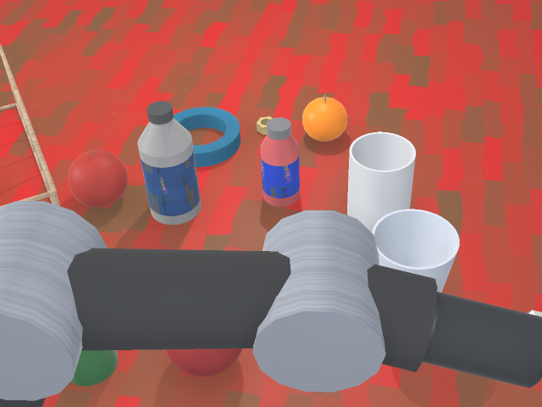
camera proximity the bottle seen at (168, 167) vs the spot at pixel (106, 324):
The spot at pixel (106, 324).
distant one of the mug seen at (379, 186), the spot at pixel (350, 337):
The mug seen at (379, 186).
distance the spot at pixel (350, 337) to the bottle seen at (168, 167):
496 mm.
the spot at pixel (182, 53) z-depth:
1283 mm.
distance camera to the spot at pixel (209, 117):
1101 mm.
